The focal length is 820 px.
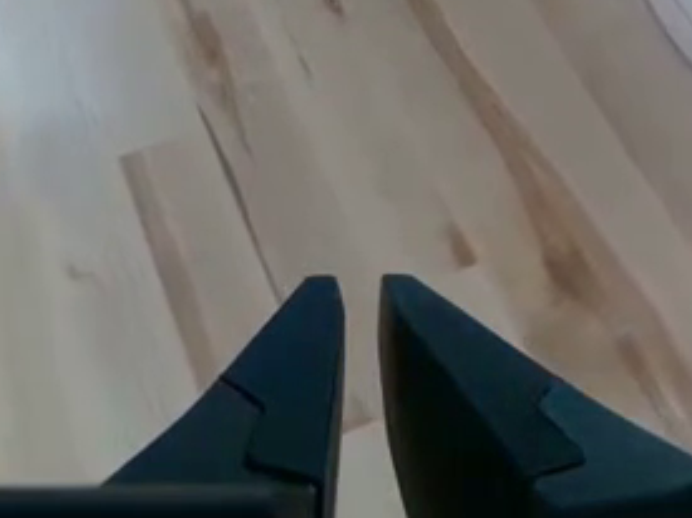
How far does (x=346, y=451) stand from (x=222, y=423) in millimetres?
276

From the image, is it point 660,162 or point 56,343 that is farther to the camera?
point 660,162

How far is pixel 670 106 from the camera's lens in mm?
395

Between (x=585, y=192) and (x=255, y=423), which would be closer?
(x=255, y=423)

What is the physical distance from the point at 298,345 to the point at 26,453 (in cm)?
28.9

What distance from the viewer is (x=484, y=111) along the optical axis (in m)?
0.39

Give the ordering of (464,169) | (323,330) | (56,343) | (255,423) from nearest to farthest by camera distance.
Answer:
1. (255,423)
2. (323,330)
3. (56,343)
4. (464,169)

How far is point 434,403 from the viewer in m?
0.08

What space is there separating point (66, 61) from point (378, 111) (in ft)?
0.52

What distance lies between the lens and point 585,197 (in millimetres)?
377

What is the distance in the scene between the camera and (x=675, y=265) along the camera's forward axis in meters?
0.37

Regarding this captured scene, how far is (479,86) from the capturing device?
15.63 inches

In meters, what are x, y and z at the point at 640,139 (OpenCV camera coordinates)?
(0.138, -0.057, 0.388)

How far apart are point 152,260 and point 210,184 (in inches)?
1.74

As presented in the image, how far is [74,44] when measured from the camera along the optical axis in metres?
0.40

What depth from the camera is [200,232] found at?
0.37 m

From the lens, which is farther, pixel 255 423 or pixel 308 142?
pixel 308 142

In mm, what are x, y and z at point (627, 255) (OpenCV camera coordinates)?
(124, -3, 367)

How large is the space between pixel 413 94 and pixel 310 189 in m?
0.07

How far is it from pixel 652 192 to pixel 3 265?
29.6 centimetres

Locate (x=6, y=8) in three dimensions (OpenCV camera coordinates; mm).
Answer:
(-179, -132, 409)

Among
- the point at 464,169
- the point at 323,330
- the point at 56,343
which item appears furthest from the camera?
the point at 464,169

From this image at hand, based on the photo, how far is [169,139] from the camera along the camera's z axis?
38.3cm
